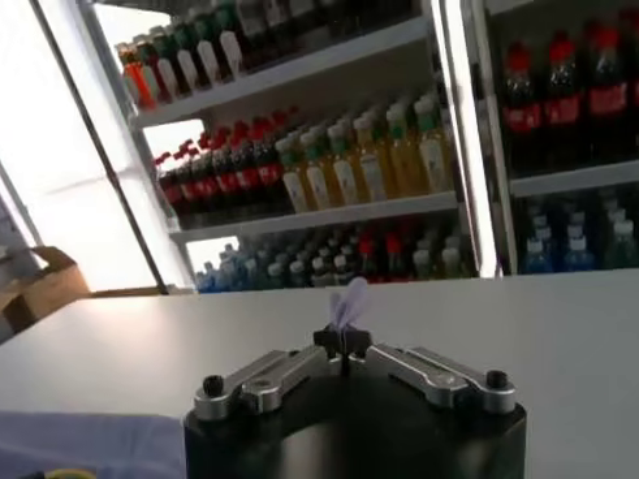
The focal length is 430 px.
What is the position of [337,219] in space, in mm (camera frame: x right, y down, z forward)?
(46, -50, 1087)

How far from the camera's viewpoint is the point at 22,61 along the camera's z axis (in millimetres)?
2279

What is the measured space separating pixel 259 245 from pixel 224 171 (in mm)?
303

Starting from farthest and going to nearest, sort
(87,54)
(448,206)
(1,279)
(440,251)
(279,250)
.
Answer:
(1,279), (87,54), (279,250), (440,251), (448,206)

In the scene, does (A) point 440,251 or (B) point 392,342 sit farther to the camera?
(A) point 440,251

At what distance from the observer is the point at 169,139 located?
6.845ft

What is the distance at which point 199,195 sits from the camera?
1.269 m

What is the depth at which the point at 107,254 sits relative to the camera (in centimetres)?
268.4

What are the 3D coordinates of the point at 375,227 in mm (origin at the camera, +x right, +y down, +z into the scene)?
(154, -33, 1184)

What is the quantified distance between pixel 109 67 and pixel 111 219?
884 millimetres

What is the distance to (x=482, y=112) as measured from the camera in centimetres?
81.8

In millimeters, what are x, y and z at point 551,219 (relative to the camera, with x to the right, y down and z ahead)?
(557, -48, 1020)

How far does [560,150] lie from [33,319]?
106.76 inches

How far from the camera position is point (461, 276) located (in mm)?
1000

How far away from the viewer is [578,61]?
802 mm

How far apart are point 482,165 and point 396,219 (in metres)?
0.416

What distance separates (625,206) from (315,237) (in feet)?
2.678

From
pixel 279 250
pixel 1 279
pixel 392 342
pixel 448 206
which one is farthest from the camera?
pixel 1 279

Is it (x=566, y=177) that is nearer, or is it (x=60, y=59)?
(x=566, y=177)

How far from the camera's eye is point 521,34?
1047 mm

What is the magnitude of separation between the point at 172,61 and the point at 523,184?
3.074ft

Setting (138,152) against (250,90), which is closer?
(250,90)

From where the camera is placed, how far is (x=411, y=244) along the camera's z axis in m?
1.086
